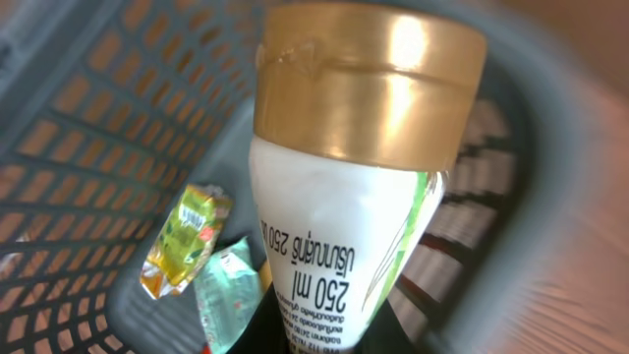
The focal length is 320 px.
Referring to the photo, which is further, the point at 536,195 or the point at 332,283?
the point at 536,195

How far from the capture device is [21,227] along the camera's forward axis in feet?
0.787

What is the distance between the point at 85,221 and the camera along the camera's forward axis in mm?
294

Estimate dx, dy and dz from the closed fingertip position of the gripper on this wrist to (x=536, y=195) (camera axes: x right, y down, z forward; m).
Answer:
(0.110, -0.025, 0.061)

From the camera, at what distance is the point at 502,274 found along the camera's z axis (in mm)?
151

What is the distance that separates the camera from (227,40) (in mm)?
301

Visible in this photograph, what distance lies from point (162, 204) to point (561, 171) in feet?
1.269

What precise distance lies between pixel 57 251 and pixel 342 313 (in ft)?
1.076

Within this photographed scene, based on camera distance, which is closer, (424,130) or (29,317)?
(424,130)

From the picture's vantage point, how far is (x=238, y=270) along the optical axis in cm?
36.9

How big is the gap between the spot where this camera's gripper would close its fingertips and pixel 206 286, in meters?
0.314

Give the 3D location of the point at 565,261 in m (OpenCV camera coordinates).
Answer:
(0.328, 0.109, 0.414)

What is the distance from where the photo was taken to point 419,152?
0.063 m

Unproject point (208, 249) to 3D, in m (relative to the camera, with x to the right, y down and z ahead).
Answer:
(-0.123, 0.082, 0.366)

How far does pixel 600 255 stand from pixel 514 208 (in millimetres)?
376

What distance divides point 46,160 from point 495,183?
30.4cm

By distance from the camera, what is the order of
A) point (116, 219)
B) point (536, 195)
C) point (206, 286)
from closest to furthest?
point (536, 195) < point (116, 219) < point (206, 286)

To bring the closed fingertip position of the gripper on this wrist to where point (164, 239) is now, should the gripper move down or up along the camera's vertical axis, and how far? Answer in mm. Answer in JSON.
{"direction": "down", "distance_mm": 38}

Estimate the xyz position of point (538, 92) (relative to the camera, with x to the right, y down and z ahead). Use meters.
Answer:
(0.109, -0.042, 0.155)

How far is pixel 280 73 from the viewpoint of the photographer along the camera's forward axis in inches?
2.54

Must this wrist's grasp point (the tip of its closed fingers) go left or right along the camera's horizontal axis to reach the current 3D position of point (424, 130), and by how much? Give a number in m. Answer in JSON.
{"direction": "right", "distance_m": 0.022}

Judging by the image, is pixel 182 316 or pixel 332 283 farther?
pixel 182 316

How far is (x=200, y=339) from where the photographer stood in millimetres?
396

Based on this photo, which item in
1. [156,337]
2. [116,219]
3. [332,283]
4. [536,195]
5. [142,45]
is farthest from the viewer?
[156,337]

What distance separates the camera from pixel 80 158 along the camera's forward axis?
0.250m

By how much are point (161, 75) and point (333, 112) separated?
10.26 inches

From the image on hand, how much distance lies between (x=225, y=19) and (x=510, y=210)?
0.261m
